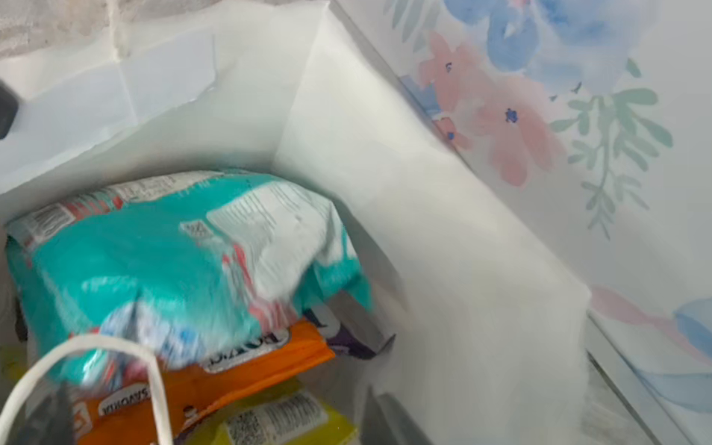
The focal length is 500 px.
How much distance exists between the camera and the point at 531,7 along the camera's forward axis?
40.6 cm

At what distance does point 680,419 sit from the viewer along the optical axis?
51.1cm

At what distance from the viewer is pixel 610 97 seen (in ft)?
1.329

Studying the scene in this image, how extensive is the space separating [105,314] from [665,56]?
36.5 cm

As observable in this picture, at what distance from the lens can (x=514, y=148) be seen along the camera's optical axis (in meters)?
0.485

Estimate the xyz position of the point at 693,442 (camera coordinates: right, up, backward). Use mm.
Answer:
(251, -153, -512)

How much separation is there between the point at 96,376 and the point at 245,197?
8.7 centimetres

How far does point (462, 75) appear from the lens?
483 mm

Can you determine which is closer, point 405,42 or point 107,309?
point 107,309

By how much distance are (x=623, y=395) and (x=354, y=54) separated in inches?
16.18

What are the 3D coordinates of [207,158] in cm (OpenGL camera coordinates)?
(-7.0, 2.7, -22.8)

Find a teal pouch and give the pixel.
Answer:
[162, 278]

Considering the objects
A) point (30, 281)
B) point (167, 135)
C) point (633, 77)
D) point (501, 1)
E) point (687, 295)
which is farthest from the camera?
point (687, 295)

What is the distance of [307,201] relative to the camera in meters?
0.228

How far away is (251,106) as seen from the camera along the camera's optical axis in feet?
0.696

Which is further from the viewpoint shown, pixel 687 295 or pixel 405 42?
pixel 405 42

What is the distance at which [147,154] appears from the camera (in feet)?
0.685

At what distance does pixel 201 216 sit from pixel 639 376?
17.15 inches
